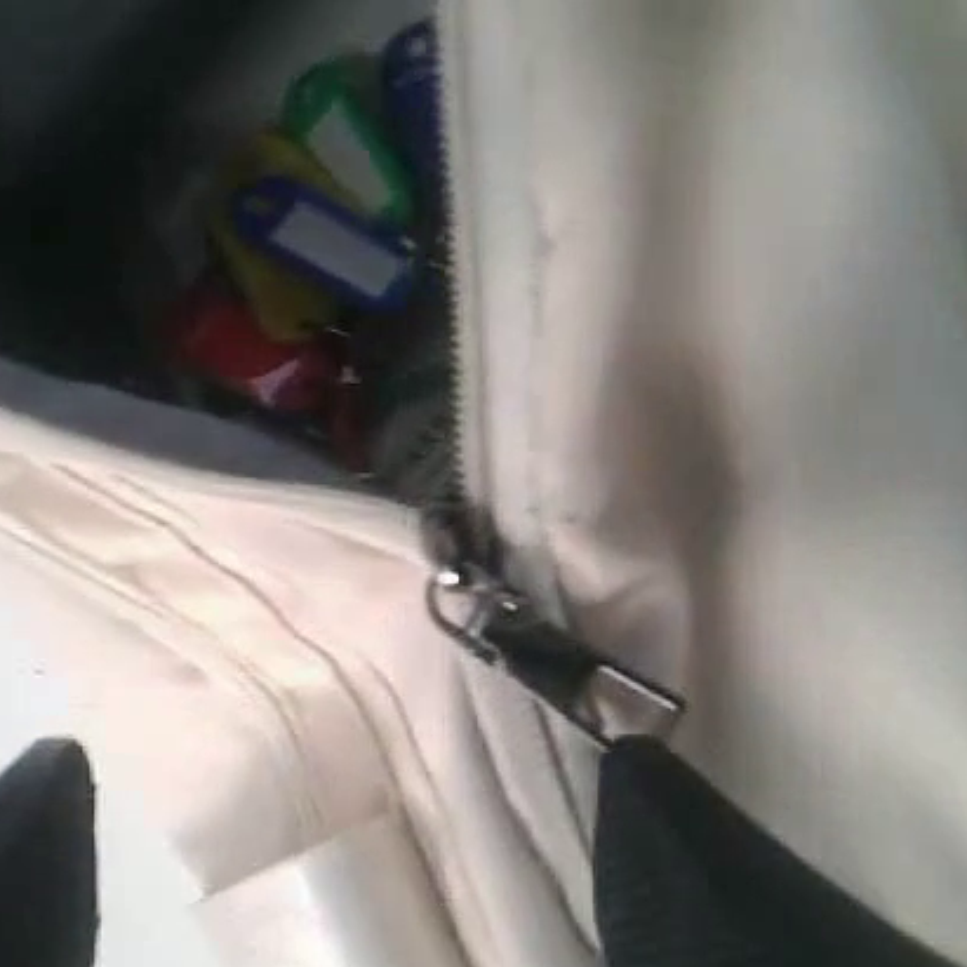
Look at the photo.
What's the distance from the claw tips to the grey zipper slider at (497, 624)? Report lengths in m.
Roughly 0.039 m

